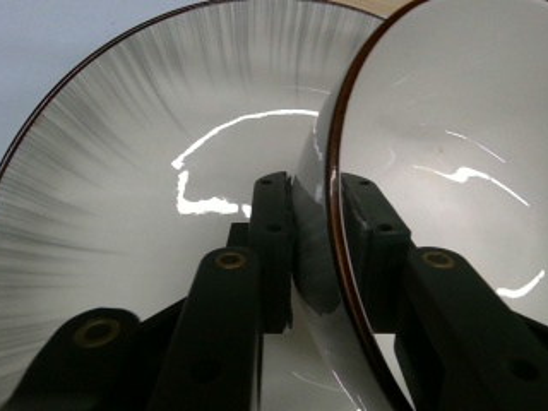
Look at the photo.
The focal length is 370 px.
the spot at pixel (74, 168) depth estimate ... 10 cm
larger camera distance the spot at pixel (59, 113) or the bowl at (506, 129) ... The bowl at (506, 129)
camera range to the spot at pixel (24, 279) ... 9 cm
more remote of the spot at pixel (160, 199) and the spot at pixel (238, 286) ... The spot at pixel (160, 199)
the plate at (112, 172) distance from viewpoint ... 11 cm
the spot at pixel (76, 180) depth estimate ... 10 cm
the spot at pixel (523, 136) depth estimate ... 12 cm
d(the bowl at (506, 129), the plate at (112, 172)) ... 13 cm
